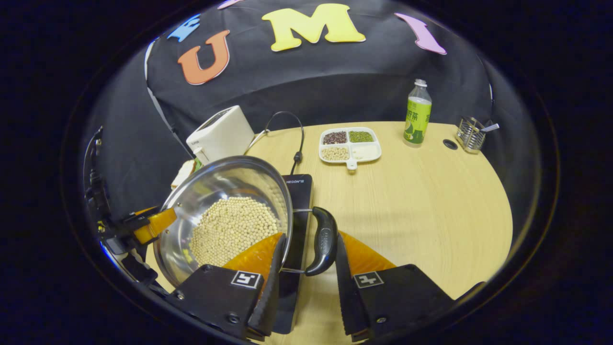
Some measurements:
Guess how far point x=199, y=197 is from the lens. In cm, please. The camera is 24.4 cm from point x=199, y=197.
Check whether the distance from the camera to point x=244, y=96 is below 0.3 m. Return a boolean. false
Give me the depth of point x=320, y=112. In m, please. Looks like 0.579 m.
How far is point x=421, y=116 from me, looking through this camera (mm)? Estimated at 273 mm.
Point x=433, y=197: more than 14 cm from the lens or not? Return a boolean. true
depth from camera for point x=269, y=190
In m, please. Maybe 0.219 m.
